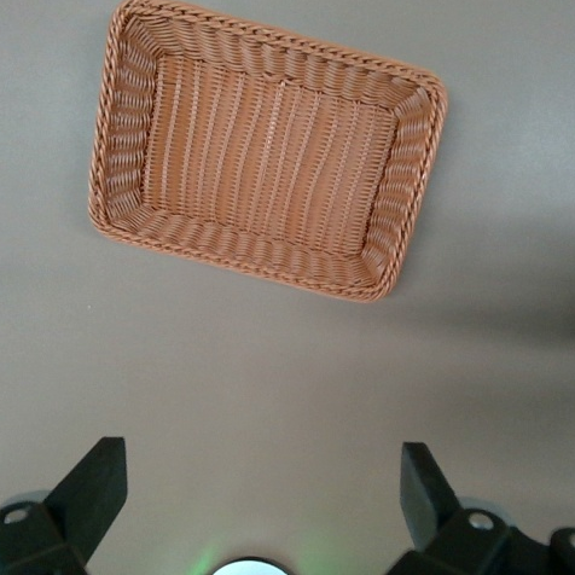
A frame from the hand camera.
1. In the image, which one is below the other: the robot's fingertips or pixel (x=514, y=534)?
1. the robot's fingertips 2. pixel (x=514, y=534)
2
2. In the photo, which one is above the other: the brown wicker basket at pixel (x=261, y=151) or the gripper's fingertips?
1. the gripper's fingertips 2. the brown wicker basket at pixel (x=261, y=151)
2
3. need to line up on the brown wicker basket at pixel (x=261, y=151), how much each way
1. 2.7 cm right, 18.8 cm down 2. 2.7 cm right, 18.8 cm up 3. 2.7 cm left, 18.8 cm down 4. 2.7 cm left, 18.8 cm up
4
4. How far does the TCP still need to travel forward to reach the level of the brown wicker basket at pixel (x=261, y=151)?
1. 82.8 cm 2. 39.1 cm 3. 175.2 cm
2
